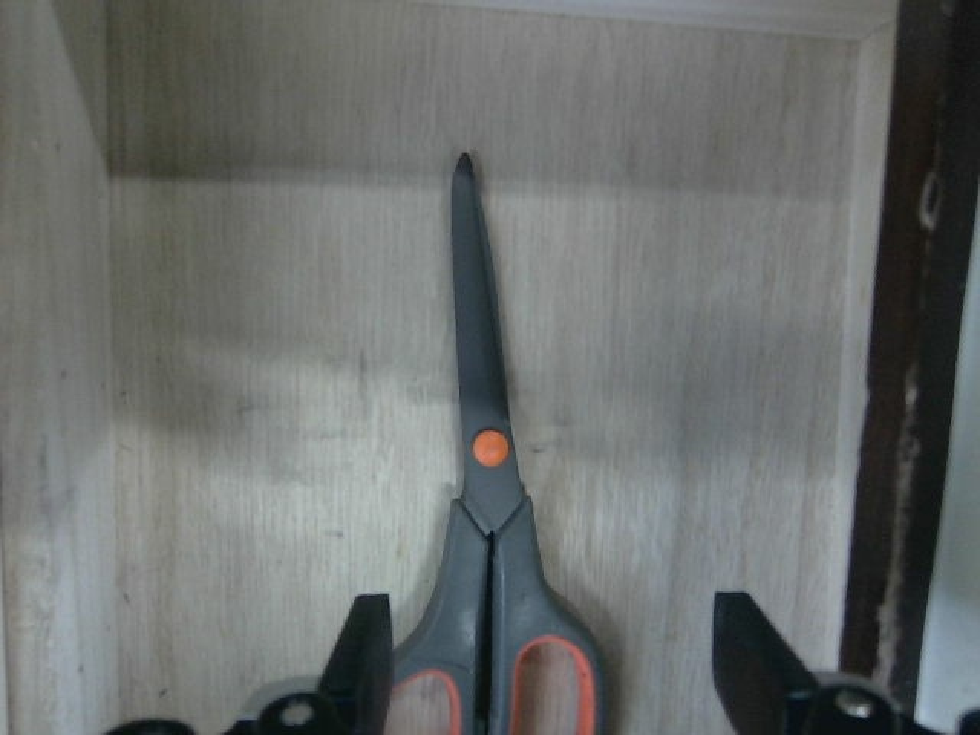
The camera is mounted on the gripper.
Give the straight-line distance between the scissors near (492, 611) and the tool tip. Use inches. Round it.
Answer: Approximately 2 inches.
